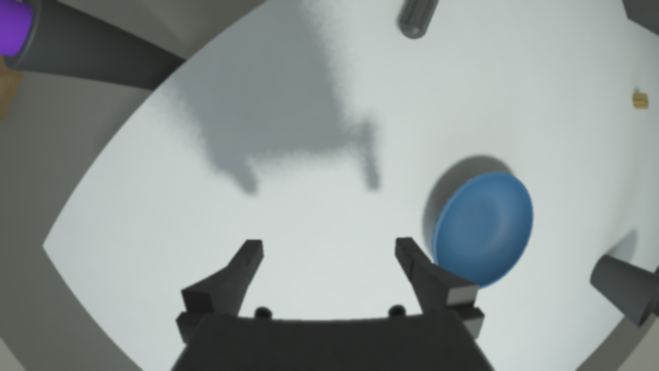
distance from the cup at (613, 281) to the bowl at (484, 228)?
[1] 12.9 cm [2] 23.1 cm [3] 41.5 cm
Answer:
2
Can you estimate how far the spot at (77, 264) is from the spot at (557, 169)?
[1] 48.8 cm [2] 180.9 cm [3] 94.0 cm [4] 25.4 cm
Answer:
1
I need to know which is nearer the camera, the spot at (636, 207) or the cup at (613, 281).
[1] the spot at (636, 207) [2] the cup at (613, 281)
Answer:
2
